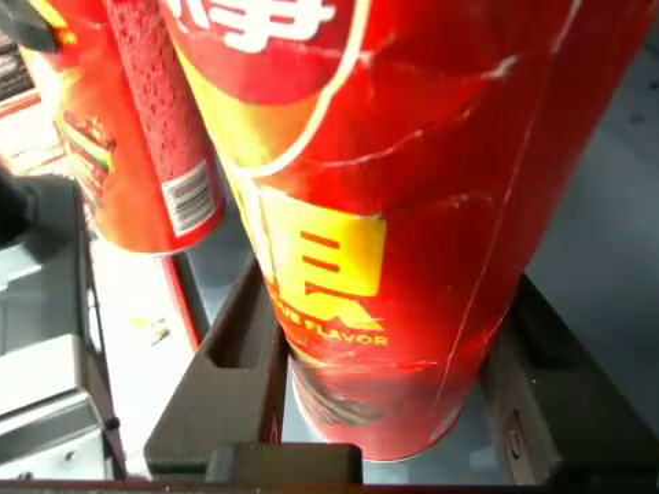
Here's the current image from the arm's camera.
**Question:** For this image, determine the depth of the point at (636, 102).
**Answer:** It's about 27.6 cm away.

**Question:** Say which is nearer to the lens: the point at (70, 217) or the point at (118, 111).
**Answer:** the point at (118, 111)

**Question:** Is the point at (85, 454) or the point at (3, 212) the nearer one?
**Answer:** The closer one is the point at (85, 454).

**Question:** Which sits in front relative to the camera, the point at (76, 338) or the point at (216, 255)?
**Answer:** The point at (216, 255), it seems.

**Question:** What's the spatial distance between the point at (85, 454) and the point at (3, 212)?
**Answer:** About 22.7 cm, straight-line.

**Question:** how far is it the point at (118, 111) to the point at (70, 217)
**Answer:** Close to 33.3 cm.

